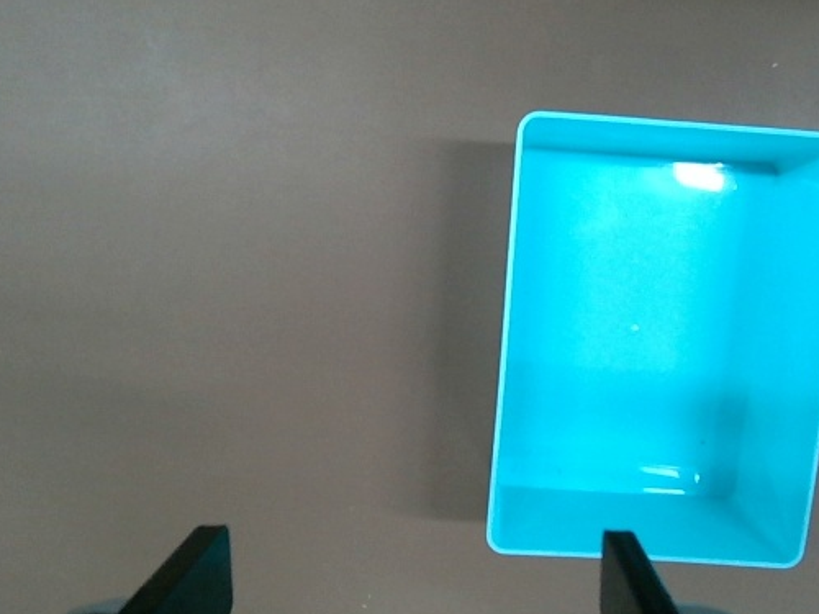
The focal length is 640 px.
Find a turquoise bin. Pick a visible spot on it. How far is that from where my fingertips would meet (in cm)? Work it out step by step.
Where the fingertips would meet: at (422, 544), depth ≈ 16.4 cm
Turquoise bin: at (680, 249), depth ≈ 52.7 cm
Ahead = object depth - fingertip depth = 52.7 - 16.4 = 36.3 cm
Right of the fingertips ≈ 19.1 cm
Down from the fingertips ≈ -11.3 cm
Straight-line distance = √(ahead² + right² + down²) = √(36.3² + 19.1² + (-11.3)²) = 42.5 cm
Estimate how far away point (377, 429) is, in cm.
55.0
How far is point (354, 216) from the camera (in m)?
0.52
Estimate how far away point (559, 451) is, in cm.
55.5
